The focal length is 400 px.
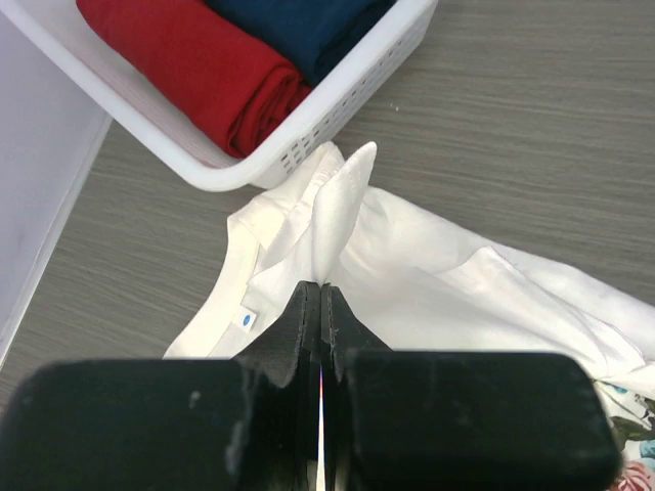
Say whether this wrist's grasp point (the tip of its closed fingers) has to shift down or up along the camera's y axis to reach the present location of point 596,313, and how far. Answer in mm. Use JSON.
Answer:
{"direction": "down", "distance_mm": 23}

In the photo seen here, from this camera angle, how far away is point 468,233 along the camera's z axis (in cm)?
28.2

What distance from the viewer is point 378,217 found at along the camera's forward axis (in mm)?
286

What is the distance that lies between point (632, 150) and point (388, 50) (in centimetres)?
19.5

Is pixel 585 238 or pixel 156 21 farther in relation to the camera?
pixel 156 21

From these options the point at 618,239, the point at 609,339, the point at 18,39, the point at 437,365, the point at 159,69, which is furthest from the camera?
the point at 18,39

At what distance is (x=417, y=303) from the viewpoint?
0.862 feet

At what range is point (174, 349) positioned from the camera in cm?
31.9

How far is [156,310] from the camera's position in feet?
1.103

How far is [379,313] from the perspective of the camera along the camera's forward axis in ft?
0.868

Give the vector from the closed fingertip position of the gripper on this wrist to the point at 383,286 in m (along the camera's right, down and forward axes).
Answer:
(0.041, 0.008, 0.124)

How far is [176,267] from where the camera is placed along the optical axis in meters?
0.343

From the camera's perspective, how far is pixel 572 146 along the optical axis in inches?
11.65

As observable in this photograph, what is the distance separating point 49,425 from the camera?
31 mm

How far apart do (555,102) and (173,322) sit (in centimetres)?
35.0

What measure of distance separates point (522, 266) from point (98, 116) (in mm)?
426

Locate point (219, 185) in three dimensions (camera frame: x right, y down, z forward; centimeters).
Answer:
(-6.2, -3.5, 22.9)

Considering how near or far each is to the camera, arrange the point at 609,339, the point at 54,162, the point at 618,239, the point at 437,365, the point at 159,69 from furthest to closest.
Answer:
the point at 54,162 → the point at 159,69 → the point at 618,239 → the point at 609,339 → the point at 437,365

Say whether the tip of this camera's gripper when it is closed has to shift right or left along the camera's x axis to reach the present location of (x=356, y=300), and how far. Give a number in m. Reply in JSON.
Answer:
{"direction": "right", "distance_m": 0.022}

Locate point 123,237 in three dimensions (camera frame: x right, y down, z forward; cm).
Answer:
(-18.7, -0.9, 36.5)

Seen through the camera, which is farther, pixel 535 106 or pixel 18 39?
pixel 18 39

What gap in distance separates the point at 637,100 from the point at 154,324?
414 millimetres

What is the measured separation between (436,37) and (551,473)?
0.387 meters

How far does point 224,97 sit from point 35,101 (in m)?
0.223

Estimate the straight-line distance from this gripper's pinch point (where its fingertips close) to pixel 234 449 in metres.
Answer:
0.117

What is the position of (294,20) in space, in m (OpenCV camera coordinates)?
(-0.027, -0.179, 0.314)
